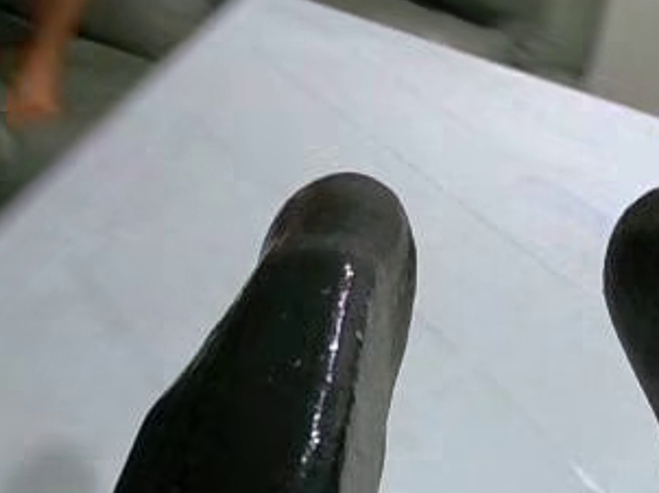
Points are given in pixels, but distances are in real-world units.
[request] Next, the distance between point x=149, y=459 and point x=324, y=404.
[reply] Roughly 0.5 in.
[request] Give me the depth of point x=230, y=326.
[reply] About 2.9 in from the camera.
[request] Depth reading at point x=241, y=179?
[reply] Its depth is about 16.2 in.
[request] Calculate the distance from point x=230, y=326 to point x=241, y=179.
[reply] Straight line: 13.4 in.
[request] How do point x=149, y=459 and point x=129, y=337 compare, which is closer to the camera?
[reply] That would be point x=149, y=459.
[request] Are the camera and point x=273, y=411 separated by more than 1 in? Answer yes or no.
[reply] Yes.
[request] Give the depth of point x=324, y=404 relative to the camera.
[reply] 2.6 in or so.
